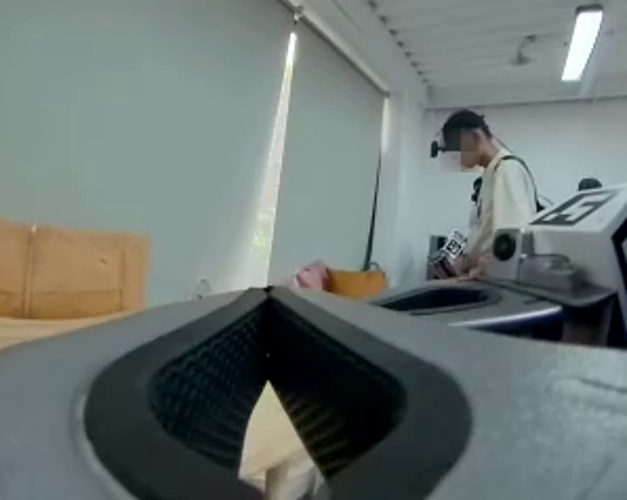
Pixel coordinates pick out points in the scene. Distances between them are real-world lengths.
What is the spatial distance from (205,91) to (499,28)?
2.77m

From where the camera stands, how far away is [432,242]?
360.4cm

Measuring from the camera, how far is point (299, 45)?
1987 millimetres

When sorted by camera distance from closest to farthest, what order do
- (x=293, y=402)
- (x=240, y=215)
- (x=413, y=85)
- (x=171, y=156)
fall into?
(x=293, y=402)
(x=171, y=156)
(x=240, y=215)
(x=413, y=85)

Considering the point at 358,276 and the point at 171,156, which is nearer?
the point at 171,156

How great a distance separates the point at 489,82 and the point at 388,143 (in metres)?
1.55

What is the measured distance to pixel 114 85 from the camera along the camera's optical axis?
103.3 centimetres

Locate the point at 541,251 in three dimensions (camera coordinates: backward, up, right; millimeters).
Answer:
(-174, -8, 133)

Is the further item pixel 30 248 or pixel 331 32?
pixel 331 32

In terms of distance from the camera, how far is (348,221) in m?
2.93

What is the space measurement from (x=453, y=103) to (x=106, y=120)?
3.81m

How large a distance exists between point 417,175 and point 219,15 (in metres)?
2.94

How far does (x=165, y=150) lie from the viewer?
132.7cm

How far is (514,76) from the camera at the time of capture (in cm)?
302.3

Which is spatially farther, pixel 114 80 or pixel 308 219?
pixel 308 219

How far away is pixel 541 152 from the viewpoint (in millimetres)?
3251

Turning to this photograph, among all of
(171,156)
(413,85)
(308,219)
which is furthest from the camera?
(413,85)

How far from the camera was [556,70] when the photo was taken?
272.7 cm

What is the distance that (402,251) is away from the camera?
358.7cm

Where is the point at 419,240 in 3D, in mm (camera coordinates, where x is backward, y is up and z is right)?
(-3814, 76, 1258)

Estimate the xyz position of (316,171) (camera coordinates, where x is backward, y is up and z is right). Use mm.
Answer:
(-2395, 596, 30)

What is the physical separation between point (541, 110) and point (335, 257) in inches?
120.28

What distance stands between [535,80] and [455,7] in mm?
1686
